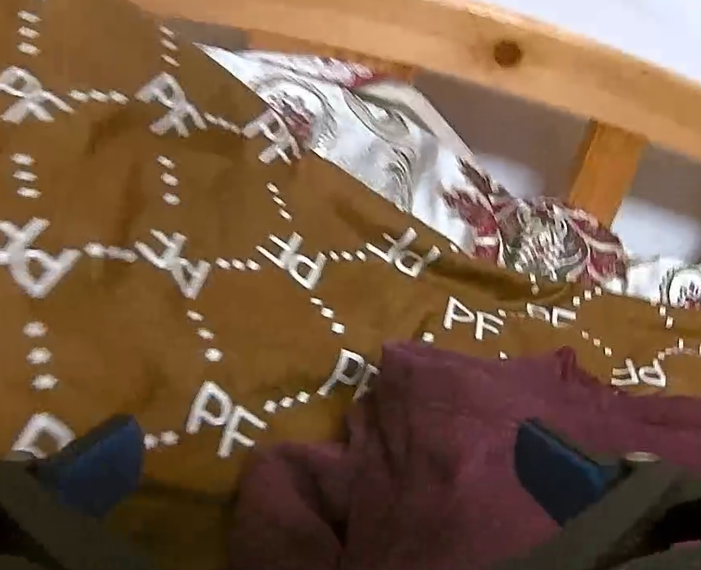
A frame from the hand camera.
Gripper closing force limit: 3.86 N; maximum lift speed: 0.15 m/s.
Give the depth of the surface at (692, 117) relative to the camera. (Unit: centimeters) Answer: Roughly 38.8 centimetres from the viewpoint.
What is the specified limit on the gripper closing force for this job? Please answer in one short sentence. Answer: The gripper closing force limit is 3.86 N.
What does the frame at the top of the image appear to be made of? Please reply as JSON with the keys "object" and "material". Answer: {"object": "frame", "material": "wood"}
Is it the flowery sheet at pixel (404, 141) or the purple cloth at pixel (486, 427) that's farther from the camera? Answer: The flowery sheet is deeper.
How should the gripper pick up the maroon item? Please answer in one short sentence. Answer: It should gently pinch a raised fold of the maroon fabric and lift it slowly, avoiding the fabric underneath.
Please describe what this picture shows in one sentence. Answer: A gripper with two blue-tipped fingers is positioned over a maroon cloth lying on brown fabric printed with white letters, with a floral-patterned fabric and a wooden frame behind it.
